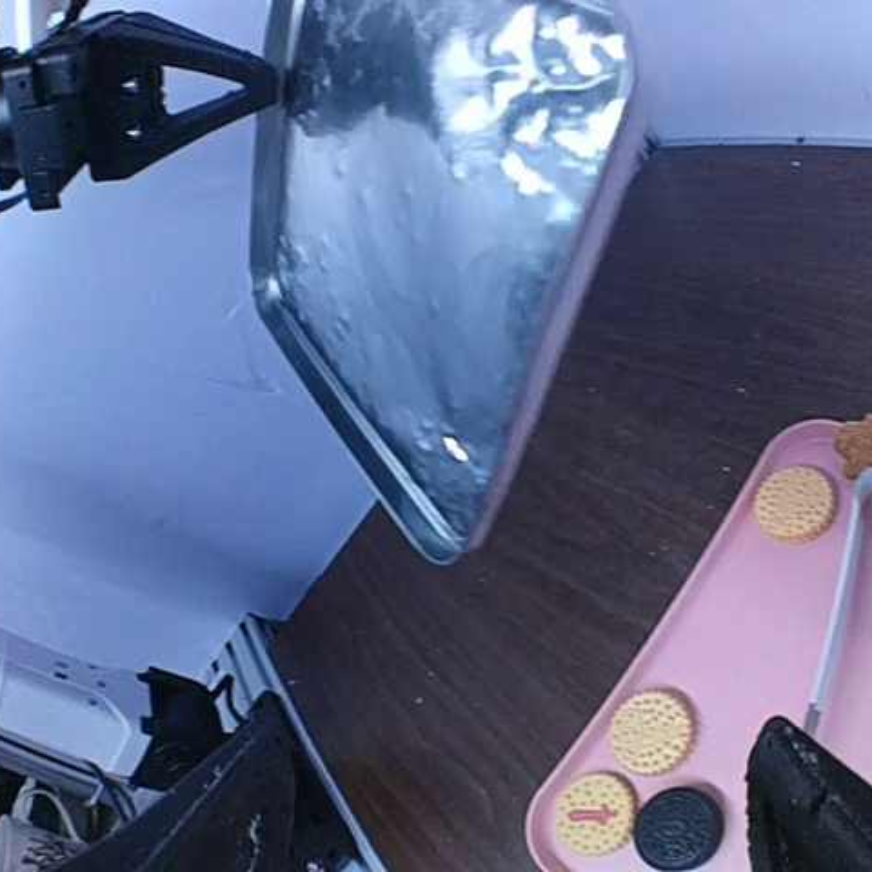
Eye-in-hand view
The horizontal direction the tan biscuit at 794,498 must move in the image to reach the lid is left.
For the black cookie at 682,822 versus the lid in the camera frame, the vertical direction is down.
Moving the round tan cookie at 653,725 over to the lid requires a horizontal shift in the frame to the left.
